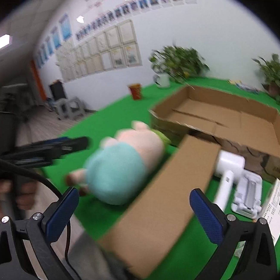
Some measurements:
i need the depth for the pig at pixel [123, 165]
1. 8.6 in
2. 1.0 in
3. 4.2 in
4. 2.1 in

1

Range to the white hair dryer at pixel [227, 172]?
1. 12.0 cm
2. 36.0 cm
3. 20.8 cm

3

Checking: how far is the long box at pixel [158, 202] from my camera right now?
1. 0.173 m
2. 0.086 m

1

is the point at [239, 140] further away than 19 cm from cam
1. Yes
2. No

1

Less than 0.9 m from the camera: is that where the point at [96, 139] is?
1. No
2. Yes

2

